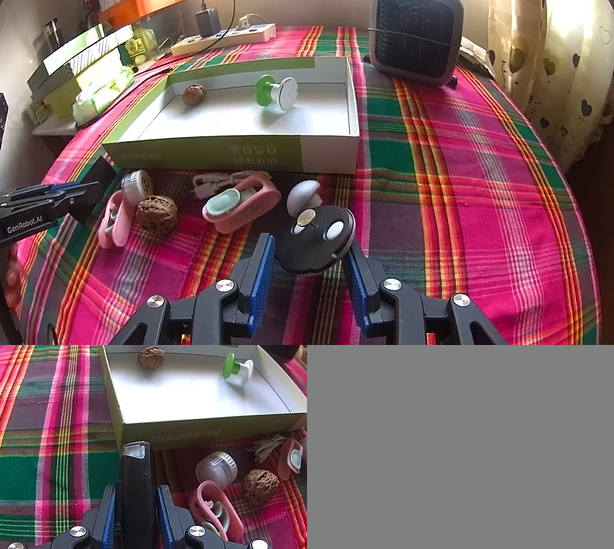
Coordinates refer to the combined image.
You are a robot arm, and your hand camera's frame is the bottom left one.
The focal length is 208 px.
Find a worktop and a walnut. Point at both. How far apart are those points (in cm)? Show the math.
Worktop: at (1, 446), depth ≈ 14.6 cm
Walnut: at (151, 357), depth ≈ 21.4 cm
Gap across the image ≈ 16.0 cm
Depth gap = 21.4 - 14.6 = 6.8 cm
Distance = √(gap across the image² + depth gap²) = √(16.0² + 6.8²) = 17.4 cm
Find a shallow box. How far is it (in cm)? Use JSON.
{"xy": [213, 426], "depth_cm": 15.4}
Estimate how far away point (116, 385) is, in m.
0.200
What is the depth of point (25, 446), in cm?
15.0
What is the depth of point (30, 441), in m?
0.153
